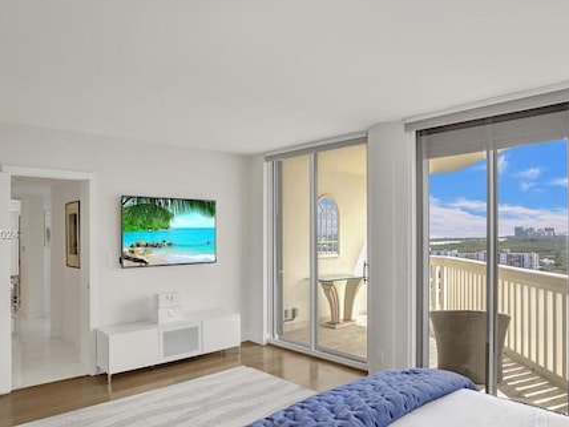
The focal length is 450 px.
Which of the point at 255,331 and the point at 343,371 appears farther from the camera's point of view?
the point at 255,331

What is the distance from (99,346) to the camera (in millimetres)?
4469

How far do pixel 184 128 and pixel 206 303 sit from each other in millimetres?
2270

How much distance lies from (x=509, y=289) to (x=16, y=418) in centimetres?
406

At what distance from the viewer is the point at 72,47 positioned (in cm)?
250

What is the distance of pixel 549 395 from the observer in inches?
132

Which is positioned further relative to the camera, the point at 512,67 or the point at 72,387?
the point at 72,387

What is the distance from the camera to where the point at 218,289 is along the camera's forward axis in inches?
224

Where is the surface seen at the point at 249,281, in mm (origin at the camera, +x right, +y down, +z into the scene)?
(-480, 923, 5982)

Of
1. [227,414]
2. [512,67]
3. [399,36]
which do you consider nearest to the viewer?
[399,36]

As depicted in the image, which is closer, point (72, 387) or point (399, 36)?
point (399, 36)

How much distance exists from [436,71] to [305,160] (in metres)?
2.68

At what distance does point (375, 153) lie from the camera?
4.38 meters

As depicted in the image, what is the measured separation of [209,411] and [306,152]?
120 inches

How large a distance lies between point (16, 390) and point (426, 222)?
4110 millimetres

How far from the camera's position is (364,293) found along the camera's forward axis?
16.9ft

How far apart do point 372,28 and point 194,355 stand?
3988 millimetres

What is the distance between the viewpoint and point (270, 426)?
1855 mm

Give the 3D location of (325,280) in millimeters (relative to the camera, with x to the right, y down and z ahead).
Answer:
(479, 798, 5296)

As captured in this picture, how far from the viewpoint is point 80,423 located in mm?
3302

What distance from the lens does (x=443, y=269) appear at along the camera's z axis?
4.01 metres

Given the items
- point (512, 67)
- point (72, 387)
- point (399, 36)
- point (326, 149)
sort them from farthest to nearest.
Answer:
point (326, 149) → point (72, 387) → point (512, 67) → point (399, 36)

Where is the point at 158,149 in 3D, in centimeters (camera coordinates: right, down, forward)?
(-146, -73, 518)
